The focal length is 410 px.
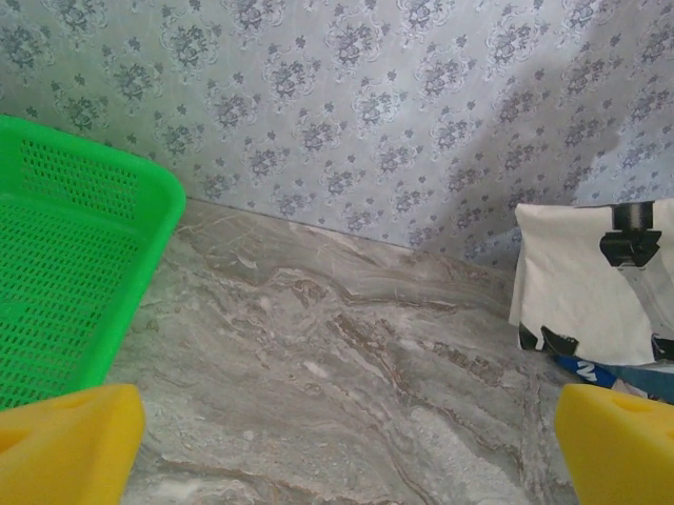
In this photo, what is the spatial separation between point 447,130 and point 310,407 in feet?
1.318

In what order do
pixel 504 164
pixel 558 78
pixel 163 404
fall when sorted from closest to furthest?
pixel 163 404 → pixel 558 78 → pixel 504 164

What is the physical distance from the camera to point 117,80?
488 millimetres

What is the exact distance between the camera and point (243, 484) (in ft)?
1.331

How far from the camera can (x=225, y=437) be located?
1.404 feet

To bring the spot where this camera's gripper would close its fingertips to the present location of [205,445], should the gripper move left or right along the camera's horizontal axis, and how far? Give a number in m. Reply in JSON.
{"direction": "left", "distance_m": 0.139}

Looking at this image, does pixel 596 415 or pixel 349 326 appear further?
pixel 349 326

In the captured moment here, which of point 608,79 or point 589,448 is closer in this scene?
point 589,448

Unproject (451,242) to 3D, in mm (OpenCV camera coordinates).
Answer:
(194, -19, 737)

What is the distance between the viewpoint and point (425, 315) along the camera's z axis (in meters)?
0.649

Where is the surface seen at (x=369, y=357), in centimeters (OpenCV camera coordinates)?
(3.6, 14.1, 55.9)

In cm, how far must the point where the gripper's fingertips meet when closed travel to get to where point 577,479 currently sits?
5.1

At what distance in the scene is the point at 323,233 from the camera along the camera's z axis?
685 mm

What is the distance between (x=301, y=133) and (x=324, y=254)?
19.3 centimetres

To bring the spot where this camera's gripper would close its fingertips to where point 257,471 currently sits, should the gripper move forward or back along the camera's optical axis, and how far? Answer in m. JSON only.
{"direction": "forward", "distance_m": 0.325}

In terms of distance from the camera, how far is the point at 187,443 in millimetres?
411

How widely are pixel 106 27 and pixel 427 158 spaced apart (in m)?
0.423

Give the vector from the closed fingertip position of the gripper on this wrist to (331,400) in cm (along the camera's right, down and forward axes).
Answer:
(-1.5, 14.3, 40.6)

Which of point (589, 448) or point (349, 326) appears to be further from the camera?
point (349, 326)

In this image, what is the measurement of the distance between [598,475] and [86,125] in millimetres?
624

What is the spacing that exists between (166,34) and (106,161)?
16.2 cm

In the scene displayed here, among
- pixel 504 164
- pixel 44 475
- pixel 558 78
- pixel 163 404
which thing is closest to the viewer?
pixel 44 475

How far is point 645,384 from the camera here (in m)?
0.616

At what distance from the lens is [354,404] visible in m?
0.506

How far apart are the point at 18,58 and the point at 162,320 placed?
338 mm

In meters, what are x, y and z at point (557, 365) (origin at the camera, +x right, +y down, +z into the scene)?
(0.360, 0.188, 0.686)

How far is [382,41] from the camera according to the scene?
0.473 metres
